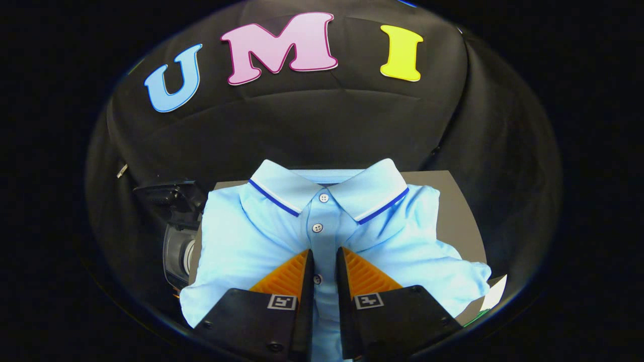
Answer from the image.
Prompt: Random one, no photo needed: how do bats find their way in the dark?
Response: Many bats use echolocation, making high-pitched calls and listening for the echoes.

Prompt: Which one is less deep in the scene, point (368, 220) or point (318, 106)? Reply in plain English.
Response: Point (368, 220), by the look of it.

Prompt: Range to point (222, 177) in centimetres? Reply in plain English.
Response: Around 69.9 cm.

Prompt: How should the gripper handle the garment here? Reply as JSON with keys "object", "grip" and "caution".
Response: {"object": "shirt", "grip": "pinch a fold of fabric gently", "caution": "avoid pulling on the buttons"}

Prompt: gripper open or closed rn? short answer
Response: open, with a gap between the jaws

Prompt: Could you estimate how far the light blue polo shirt at (261, 236) is from the camera in centimetres? Reply in plain English.
Response: Around 15.8 cm.

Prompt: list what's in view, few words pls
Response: polo shirt, letters U, M and I, dark cloth, gripper jaws

